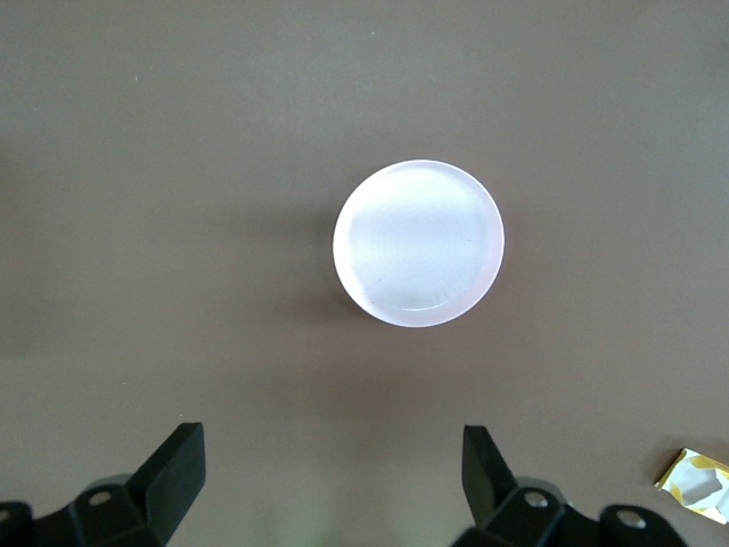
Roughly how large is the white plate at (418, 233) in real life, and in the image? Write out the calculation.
Physical span: about 18.4 cm
Opposite edges: (358, 303), (479, 183)
Apparent span = sqrt((479 - 358)^2 + (303 - 183)^2) = 170 px
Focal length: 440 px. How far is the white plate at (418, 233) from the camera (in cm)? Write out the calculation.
Distance from the camera = focal length * physical span / apparent span = 440 * 18.4 / 170 = 47.6 cm
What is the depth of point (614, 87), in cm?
45.0
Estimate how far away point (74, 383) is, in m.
0.532
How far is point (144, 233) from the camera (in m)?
0.482
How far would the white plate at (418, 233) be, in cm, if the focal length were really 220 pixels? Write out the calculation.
Distance from the camera = focal length * physical span / apparent span = 220 * 18.4 / 170 = 23.8 cm
